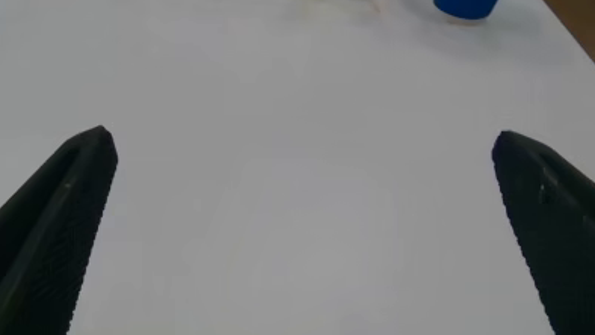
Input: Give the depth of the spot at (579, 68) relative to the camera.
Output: The picture puts the spot at (579, 68) at a depth of 46.0 centimetres.
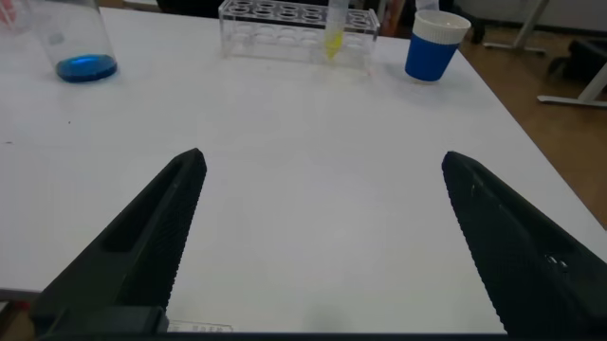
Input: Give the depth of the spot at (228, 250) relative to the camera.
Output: The picture puts the spot at (228, 250) at a depth of 24.8 centimetres.
